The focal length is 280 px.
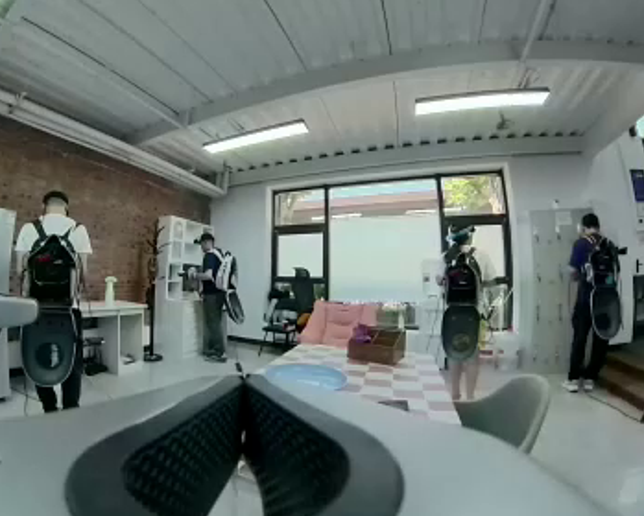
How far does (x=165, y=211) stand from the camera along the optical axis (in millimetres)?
3625

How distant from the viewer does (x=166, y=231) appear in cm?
334.6

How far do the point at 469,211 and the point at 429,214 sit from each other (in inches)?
23.34

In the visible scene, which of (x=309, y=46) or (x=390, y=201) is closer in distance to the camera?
(x=309, y=46)

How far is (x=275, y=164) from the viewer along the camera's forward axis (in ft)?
14.236

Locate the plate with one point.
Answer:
(309, 376)

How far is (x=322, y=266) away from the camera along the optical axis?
4.491 m

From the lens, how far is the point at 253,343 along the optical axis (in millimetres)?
4357

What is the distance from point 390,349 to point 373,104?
2.641m

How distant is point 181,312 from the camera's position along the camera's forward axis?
319.8cm

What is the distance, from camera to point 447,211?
4.093 meters

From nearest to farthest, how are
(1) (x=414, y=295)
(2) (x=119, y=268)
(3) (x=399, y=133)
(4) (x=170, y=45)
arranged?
(4) (x=170, y=45), (2) (x=119, y=268), (3) (x=399, y=133), (1) (x=414, y=295)

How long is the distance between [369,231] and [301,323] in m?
1.784

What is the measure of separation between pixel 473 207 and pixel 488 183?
0.431 meters

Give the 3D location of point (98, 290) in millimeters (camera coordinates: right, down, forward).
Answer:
(-2566, 427, 2569)

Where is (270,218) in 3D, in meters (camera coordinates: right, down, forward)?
(-0.854, -0.669, 4.590)

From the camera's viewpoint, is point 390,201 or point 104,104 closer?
point 104,104

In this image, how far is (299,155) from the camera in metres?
4.050
